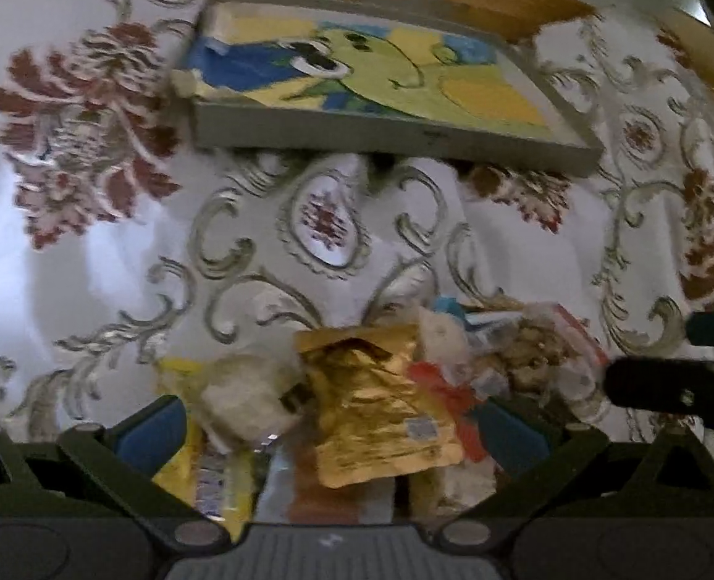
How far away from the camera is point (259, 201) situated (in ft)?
1.019

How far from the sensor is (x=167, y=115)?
11.77 inches

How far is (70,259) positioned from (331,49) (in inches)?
13.23

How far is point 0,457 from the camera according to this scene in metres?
0.064

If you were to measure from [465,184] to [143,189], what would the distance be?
24.3 cm

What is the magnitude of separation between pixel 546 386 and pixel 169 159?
11.39 inches

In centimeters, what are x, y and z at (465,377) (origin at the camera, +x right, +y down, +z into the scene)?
(5.6, 4.4, 22.7)

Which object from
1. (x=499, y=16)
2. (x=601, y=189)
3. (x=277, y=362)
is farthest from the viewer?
(x=499, y=16)

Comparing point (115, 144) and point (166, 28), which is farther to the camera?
point (166, 28)

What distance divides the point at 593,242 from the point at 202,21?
404 millimetres

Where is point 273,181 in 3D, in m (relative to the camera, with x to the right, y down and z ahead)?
(-0.060, -0.079, 0.322)

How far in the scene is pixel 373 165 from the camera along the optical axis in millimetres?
346

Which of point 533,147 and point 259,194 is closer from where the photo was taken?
point 259,194

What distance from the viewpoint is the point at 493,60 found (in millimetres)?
505

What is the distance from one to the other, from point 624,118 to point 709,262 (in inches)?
7.63

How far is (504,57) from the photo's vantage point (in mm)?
497

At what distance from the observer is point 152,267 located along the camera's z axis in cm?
26.4

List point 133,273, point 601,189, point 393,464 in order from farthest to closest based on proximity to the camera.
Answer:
point 601,189
point 133,273
point 393,464

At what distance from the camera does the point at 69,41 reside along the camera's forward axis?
0.254 metres

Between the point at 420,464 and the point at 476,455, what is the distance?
4.3 centimetres

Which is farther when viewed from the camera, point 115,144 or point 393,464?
point 115,144

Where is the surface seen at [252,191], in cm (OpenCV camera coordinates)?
(-7.4, -7.0, 31.4)

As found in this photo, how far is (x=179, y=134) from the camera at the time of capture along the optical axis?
30.8cm
